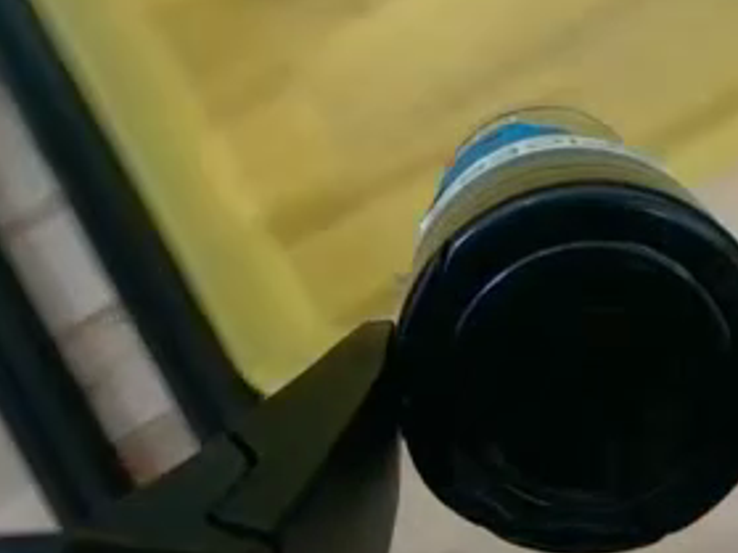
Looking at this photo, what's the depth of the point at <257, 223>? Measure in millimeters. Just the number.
312
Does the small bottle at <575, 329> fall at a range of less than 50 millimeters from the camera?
No.
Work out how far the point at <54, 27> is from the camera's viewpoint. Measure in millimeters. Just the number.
279
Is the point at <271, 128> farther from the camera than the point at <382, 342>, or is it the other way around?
point at <271, 128>
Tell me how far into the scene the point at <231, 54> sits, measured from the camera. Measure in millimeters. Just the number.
310
